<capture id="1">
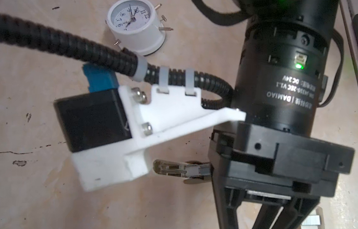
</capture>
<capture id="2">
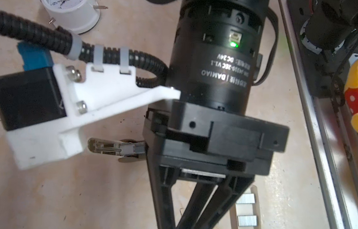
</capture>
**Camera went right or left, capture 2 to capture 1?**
Left.

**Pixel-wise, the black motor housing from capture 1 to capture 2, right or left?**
Left.

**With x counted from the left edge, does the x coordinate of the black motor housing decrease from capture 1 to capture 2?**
Yes.

